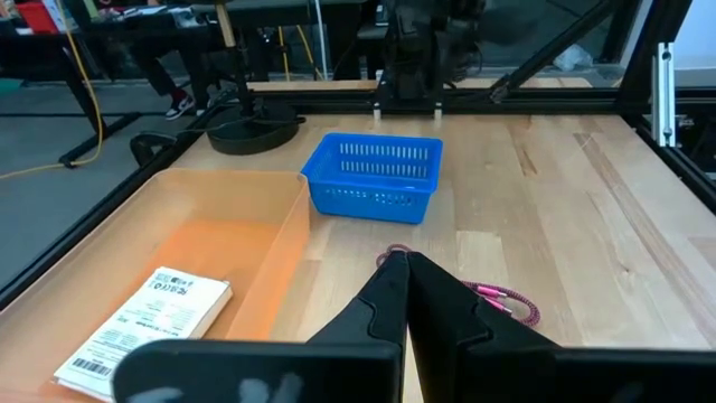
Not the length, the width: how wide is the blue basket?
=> Side to side, the width of the blue basket is about 153 mm.
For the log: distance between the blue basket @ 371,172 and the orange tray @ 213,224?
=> Straight-line distance, the blue basket @ 371,172 to the orange tray @ 213,224: 214 mm.
